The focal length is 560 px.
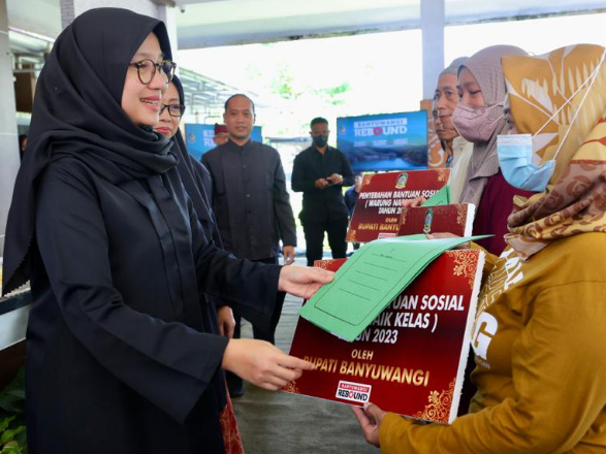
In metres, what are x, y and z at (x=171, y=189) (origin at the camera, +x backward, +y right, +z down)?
(-1.47, -0.34, -0.10)

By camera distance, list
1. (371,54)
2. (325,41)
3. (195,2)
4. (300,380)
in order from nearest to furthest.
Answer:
1. (300,380)
2. (195,2)
3. (325,41)
4. (371,54)

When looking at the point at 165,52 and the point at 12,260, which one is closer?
the point at 12,260

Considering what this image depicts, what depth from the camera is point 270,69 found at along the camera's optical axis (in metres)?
15.0

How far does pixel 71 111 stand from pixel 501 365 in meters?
1.06

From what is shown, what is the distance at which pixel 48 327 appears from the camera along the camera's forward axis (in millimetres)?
1245

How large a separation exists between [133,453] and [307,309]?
53 centimetres

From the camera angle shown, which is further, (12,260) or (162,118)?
(162,118)

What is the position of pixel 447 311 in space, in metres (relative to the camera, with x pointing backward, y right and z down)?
(-1.00, 0.26, 0.15)

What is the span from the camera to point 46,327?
1.25 m

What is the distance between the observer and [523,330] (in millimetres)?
984

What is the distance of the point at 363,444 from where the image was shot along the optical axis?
119 inches

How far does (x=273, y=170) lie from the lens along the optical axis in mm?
4274

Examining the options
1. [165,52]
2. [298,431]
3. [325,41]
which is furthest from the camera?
[325,41]

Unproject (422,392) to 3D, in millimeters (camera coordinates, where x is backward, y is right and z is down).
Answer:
(-970, 208, 287)

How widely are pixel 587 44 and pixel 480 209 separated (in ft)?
3.27

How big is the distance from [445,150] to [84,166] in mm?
2558

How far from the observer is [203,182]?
3498 millimetres

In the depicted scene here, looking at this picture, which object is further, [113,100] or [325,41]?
[325,41]

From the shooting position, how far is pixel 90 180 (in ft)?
4.02

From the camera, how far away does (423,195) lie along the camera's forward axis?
8.29ft

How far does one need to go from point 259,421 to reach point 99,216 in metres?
2.40

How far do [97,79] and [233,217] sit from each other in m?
2.85
